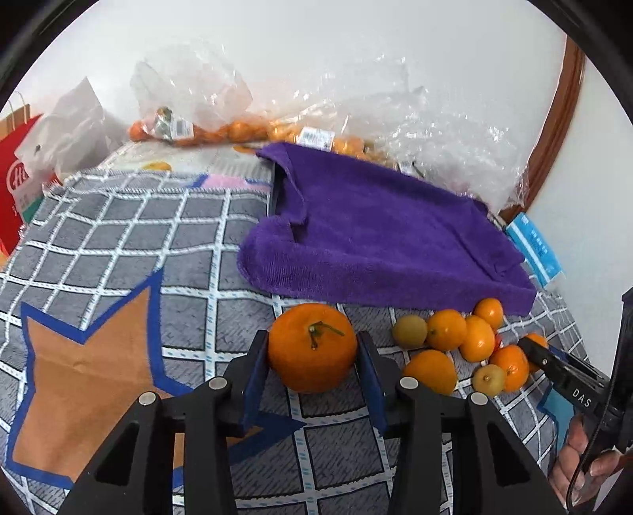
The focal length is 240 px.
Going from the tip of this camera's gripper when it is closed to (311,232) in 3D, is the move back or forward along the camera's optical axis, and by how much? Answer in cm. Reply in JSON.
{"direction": "forward", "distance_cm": 7.2}

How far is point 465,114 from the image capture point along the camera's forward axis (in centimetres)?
38.3

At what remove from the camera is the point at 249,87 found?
337 millimetres

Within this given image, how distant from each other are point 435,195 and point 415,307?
0.803 feet

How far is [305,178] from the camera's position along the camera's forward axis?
0.271 m

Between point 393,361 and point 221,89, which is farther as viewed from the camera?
point 221,89

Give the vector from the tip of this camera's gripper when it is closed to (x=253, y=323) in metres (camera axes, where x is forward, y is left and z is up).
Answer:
(0.004, 0.034, 0.007)

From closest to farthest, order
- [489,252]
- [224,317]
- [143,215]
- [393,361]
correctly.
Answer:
[393,361] → [224,317] → [143,215] → [489,252]

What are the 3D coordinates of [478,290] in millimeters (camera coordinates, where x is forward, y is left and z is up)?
(178, -145, -13)

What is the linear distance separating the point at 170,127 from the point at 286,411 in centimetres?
35.4

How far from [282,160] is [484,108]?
1.766 ft

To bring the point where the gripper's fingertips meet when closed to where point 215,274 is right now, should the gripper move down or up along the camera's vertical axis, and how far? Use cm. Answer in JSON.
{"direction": "up", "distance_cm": 3.5}

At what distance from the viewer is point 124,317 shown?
10.9 centimetres

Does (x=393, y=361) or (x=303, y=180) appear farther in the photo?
(x=303, y=180)

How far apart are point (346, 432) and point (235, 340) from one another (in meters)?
0.076

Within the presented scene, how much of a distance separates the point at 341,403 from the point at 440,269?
177 millimetres

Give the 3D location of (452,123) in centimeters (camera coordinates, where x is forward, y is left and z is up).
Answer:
(30.0, -23.5, 25.6)

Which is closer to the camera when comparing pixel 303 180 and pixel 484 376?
pixel 484 376

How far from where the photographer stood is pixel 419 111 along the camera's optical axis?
1.108 ft

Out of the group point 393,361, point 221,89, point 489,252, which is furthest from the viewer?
point 489,252

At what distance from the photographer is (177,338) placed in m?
0.113

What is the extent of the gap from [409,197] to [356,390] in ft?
0.969

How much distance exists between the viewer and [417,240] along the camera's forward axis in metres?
0.251

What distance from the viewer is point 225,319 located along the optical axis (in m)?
0.130

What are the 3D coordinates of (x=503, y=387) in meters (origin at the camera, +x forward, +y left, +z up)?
(0.128, -0.145, -0.085)

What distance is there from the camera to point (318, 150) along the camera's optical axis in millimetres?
278

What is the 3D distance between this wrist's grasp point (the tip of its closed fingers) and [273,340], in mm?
33
